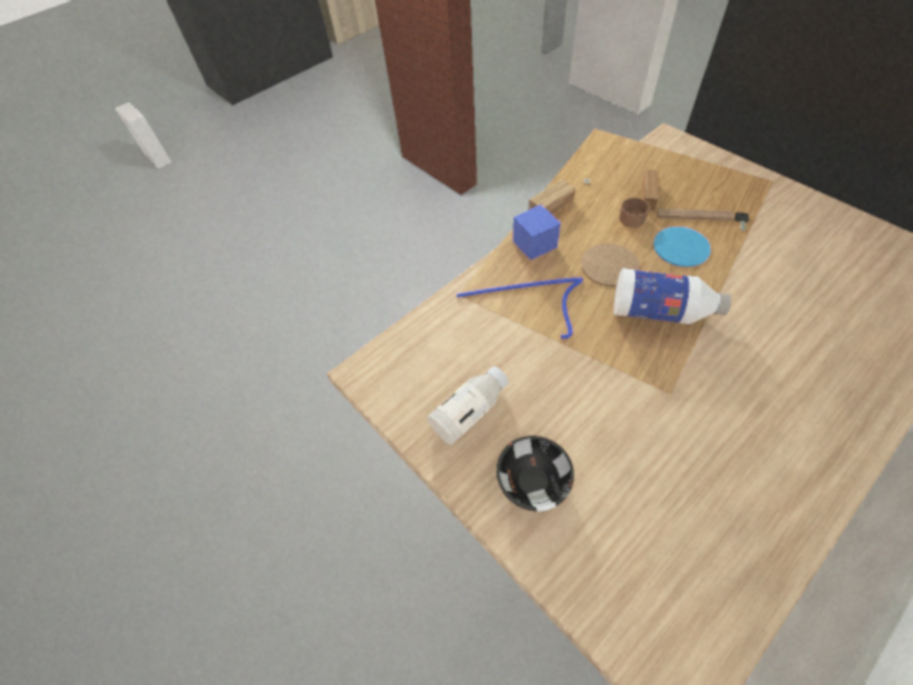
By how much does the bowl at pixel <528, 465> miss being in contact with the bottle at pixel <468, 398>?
Approximately 53 mm
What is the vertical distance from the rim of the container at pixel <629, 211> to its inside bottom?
Approximately 21 mm
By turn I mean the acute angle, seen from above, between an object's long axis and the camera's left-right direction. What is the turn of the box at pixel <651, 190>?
Approximately 78°
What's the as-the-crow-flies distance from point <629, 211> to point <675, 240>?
Approximately 90 mm
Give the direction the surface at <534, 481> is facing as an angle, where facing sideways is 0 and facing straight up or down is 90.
Approximately 90°
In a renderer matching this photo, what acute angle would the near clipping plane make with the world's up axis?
Approximately 55°
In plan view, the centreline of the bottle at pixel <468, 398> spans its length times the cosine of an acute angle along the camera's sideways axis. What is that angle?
Approximately 44°
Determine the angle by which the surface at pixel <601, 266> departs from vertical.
Approximately 90°
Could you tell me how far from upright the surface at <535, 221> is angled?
Approximately 90°
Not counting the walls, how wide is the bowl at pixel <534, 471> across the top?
Approximately 80 mm
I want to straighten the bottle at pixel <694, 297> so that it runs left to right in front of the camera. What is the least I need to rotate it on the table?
Approximately 12°
